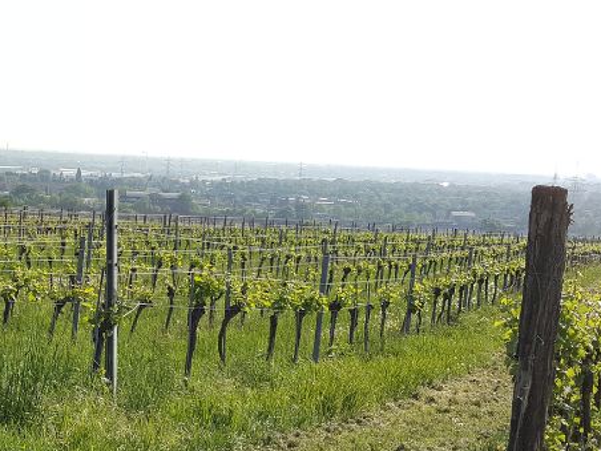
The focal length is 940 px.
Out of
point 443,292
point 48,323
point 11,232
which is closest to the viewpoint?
point 48,323

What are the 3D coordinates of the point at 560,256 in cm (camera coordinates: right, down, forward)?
(149, 20, 593)

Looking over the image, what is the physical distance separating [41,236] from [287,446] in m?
33.0

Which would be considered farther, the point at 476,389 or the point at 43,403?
the point at 476,389

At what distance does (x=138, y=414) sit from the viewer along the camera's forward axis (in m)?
7.75

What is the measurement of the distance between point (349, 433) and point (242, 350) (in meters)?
4.05

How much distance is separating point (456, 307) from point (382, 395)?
11776 mm

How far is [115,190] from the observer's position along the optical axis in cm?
838

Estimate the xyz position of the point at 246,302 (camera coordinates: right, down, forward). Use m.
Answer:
(-0.72, 1.03, 12.56)

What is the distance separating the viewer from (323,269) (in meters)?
13.0

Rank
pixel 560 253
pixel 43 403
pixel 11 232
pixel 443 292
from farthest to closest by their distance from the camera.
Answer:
1. pixel 11 232
2. pixel 443 292
3. pixel 43 403
4. pixel 560 253

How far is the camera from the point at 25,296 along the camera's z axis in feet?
47.7

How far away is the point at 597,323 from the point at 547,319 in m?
2.14

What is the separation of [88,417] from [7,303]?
580 centimetres

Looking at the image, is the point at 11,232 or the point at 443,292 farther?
the point at 11,232

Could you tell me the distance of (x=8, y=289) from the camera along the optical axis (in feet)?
43.0

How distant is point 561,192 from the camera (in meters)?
5.87

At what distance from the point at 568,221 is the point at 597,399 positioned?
13.5 ft

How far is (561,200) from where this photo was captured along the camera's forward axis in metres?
5.89

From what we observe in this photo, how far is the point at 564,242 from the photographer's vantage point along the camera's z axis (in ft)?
19.6

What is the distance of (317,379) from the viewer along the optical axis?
9.78 metres

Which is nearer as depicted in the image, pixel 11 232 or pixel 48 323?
pixel 48 323

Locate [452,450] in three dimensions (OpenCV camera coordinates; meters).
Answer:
(1.30, 1.97, 8.45)
